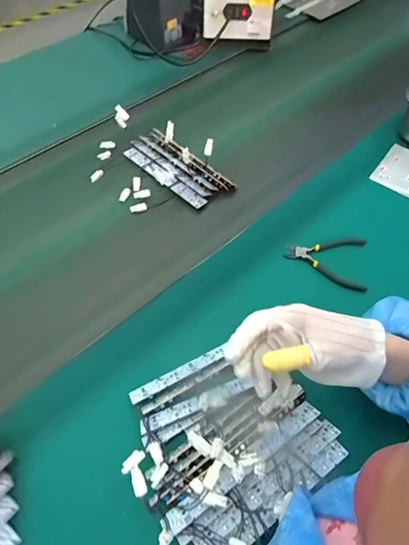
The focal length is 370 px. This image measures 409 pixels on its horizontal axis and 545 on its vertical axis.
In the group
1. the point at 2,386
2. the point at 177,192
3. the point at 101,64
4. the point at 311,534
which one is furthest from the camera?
the point at 101,64

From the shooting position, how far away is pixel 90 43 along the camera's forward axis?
924 mm

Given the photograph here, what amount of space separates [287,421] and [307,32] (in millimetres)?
997

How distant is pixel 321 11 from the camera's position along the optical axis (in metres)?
1.040

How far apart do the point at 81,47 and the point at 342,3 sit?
0.728 metres

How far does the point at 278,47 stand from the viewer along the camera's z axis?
0.935 m

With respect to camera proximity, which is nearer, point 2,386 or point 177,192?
point 177,192

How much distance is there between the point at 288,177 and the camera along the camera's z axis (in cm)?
88.1

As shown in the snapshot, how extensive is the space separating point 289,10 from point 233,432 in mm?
1075

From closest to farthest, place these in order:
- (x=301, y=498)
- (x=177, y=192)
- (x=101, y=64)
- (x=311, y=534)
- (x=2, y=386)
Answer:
1. (x=311, y=534)
2. (x=301, y=498)
3. (x=177, y=192)
4. (x=2, y=386)
5. (x=101, y=64)

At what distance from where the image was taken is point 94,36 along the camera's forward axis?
3.095 feet

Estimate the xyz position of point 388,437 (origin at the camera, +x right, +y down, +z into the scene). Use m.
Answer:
(0.209, 0.187, 0.423)

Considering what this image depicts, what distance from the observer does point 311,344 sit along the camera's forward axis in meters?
0.332

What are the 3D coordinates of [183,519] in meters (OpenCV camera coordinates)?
(-0.021, 0.245, 0.369)

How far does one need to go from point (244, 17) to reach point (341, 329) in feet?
2.631

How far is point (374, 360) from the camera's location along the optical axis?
0.334 m

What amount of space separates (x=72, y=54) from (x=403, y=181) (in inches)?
31.90

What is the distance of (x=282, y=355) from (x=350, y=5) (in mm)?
1170

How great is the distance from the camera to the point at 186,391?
44.9 cm

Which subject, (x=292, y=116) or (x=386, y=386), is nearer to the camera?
(x=386, y=386)

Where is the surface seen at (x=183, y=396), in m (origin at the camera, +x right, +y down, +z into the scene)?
(-0.026, 0.149, 0.447)

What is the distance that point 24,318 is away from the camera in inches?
34.00

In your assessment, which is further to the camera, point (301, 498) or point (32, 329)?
point (32, 329)
